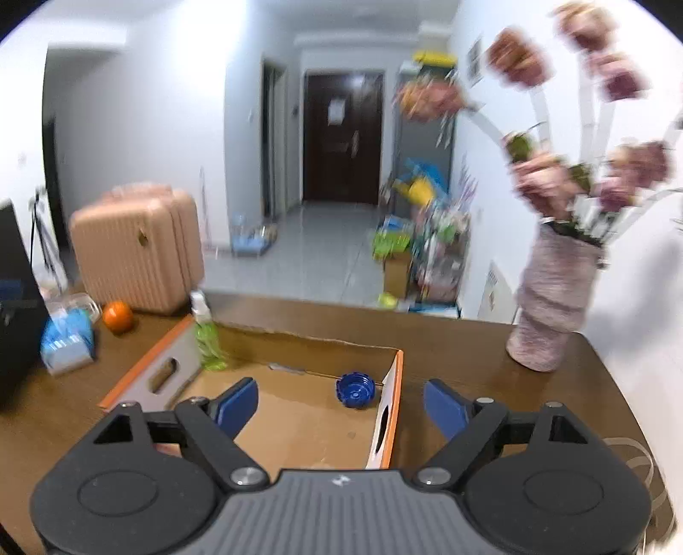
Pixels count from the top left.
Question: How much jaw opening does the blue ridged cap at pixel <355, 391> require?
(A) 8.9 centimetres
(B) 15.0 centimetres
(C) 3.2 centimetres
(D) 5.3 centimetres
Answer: (D) 5.3 centimetres

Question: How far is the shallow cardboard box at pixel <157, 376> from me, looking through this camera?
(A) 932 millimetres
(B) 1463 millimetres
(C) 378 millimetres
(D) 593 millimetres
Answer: (C) 378 millimetres

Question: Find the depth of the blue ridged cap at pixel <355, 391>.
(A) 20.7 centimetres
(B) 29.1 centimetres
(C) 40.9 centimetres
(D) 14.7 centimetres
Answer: (C) 40.9 centimetres

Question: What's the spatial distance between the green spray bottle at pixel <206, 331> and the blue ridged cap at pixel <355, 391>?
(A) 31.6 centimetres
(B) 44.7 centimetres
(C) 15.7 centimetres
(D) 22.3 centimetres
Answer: (D) 22.3 centimetres

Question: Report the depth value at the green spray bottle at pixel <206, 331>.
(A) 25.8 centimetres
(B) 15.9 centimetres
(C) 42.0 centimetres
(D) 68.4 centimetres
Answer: (C) 42.0 centimetres

